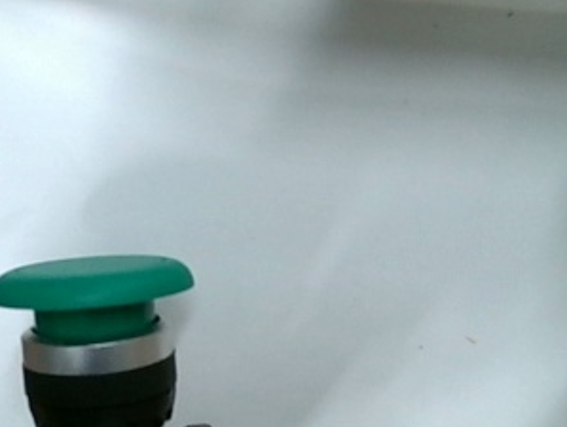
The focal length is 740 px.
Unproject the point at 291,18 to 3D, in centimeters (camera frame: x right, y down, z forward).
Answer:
(0.1, -4.6, 18.0)

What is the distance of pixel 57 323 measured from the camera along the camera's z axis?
0.127 metres

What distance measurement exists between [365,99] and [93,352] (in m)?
0.095

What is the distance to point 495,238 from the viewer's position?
0.637 ft

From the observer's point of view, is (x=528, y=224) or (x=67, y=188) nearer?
(x=67, y=188)

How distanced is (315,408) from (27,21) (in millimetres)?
120

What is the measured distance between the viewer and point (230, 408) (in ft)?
0.612

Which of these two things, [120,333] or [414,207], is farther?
[414,207]

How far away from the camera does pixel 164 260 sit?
0.141 m

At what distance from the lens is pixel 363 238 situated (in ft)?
0.619

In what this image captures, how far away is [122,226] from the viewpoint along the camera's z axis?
6.97 inches

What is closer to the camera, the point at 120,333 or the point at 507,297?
the point at 120,333

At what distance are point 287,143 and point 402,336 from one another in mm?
58

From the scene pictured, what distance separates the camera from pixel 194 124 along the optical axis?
0.178 m

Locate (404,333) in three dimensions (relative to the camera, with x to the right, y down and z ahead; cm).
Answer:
(3.0, 3.1, 19.3)

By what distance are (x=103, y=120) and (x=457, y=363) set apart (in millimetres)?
109

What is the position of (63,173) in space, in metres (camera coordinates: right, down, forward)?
(-0.053, -0.010, 0.173)

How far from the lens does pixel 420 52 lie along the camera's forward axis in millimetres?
186

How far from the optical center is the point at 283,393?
0.620 ft

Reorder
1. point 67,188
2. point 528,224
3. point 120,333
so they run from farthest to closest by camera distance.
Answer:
point 528,224, point 67,188, point 120,333

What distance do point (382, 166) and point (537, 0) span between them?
5.1 centimetres

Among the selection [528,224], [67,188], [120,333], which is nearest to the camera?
[120,333]
